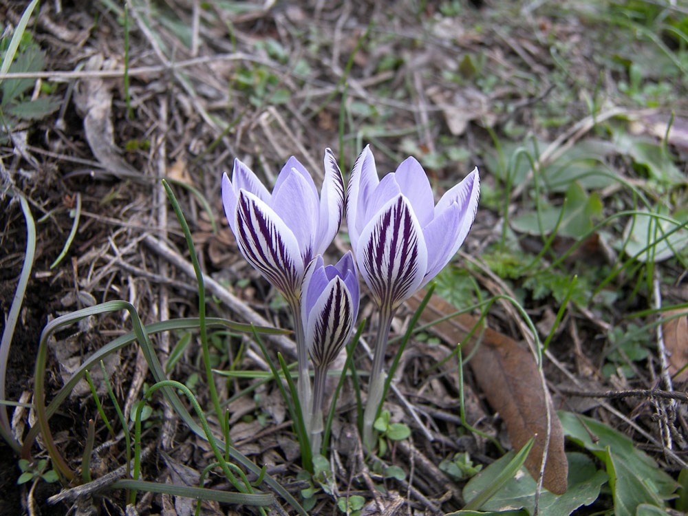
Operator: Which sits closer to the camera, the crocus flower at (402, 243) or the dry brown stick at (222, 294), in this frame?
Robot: The crocus flower.
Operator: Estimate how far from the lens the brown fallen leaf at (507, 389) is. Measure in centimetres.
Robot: 23.2 centimetres.
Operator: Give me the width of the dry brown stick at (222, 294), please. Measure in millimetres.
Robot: 5 millimetres.
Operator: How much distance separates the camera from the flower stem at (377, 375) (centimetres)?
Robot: 19.8 centimetres.
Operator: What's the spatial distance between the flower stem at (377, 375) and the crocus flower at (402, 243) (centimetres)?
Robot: 5.2 centimetres.
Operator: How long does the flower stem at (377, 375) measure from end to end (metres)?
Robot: 0.044 metres.
